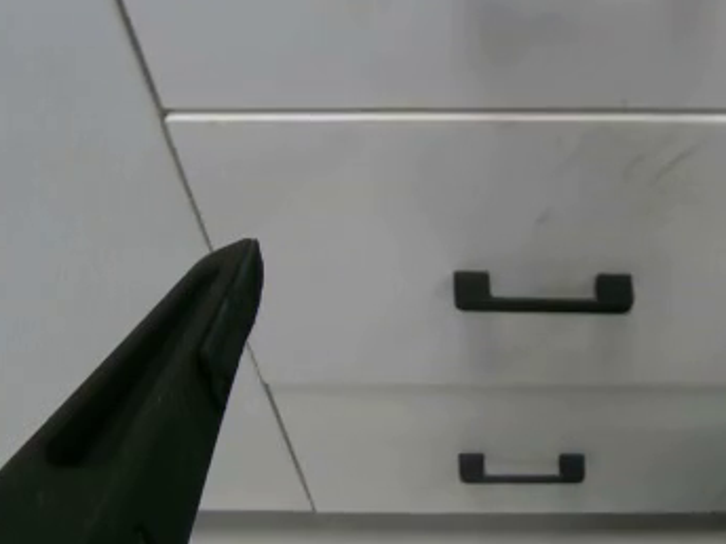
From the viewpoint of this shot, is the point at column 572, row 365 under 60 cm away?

yes

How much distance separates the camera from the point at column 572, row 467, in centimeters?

roughly 50.2 cm

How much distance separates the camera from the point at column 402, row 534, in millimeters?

roughly 635 mm

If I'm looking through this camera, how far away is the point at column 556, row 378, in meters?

roughly 0.432 m

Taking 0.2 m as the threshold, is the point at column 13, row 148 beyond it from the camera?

yes

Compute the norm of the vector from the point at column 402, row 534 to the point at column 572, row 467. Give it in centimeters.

roughly 20.5 cm

